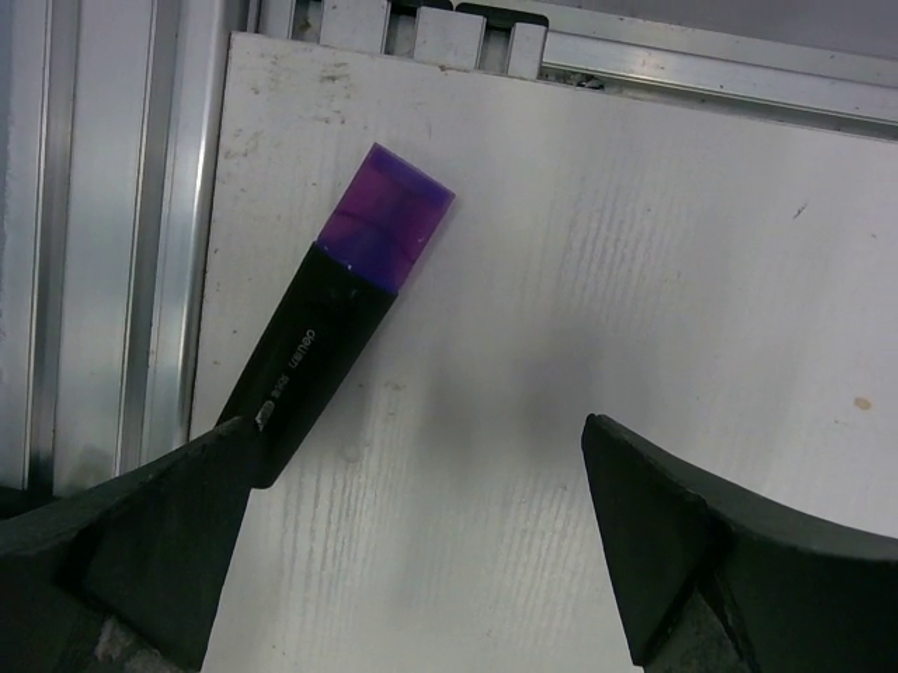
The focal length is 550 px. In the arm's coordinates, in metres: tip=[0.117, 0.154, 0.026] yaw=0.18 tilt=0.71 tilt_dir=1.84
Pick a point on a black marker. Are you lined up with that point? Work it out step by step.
Black marker: at (351, 276)
Spot straight below the gripper: (434, 414)
Error right in the image ≈ -0.020 m
Error up in the image ≈ 0.040 m
Image right, in the arm's axes = (cos(yaw), sin(yaw)) = (cos(0.18), sin(0.18)) = (0.984, 0.179)
Image up, in the arm's axes = (-sin(yaw), cos(yaw)) = (-0.179, 0.984)
Move = error right × image right + error up × image up = -0.020 × (0.984, 0.179) + 0.040 × (-0.179, 0.984) = (-0.027, 0.036) m
Goal = tip + move = (0.117, 0.154) + (-0.027, 0.036) = (0.090, 0.190) m
Length of the move = √((-0.027)² + 0.036²) = 0.045 m
Lined up (within 0.02 m)? 0.045 ≥ 0.02, so no
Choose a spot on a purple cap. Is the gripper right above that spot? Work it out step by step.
Purple cap: at (387, 213)
Spot straight below the gripper: (434, 414)
Error right in the image ≈ -0.011 m
Error up in the image ≈ 0.057 m
Image right, in the arm's axes = (cos(yaw), sin(yaw)) = (cos(0.18), sin(0.18)) = (0.984, 0.179)
Image up, in the arm's axes = (-sin(yaw), cos(yaw)) = (-0.179, 0.984)
Move = error right × image right + error up × image up = -0.011 × (0.984, 0.179) + 0.057 × (-0.179, 0.984) = (-0.021, 0.054) m
Goal = tip + move = (0.117, 0.154) + (-0.021, 0.054) = (0.096, 0.208) m
Length of the move = √((-0.021)² + 0.054²) = 0.058 m
Lined up (within 0.02 m)? 0.058 ≥ 0.02, so no
